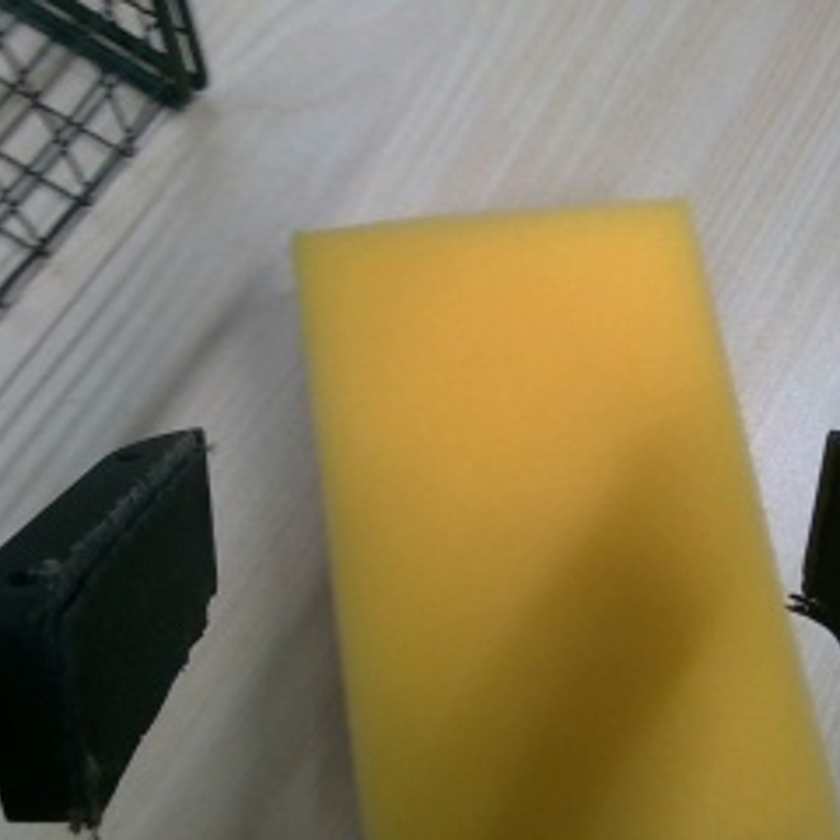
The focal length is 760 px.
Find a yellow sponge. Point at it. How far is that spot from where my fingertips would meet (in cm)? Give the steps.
Where the fingertips would meet: at (509, 471), depth ≈ 11.4 cm
Yellow sponge: at (575, 691), depth ≈ 11.1 cm
Forward = object depth − fingertip depth = 11.1 − 11.4 = -0.3 cm
Right of the fingertips ≈ 1.0 cm
Down from the fingertips ≈ 3.2 cm
Straight-line distance = √(forward² + right² + down²) = √((-0.3)² + 1.0² + 3.2²) = 3.4 cm
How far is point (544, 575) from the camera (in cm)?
11.4
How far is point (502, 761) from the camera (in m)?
0.108
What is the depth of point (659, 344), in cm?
12.4
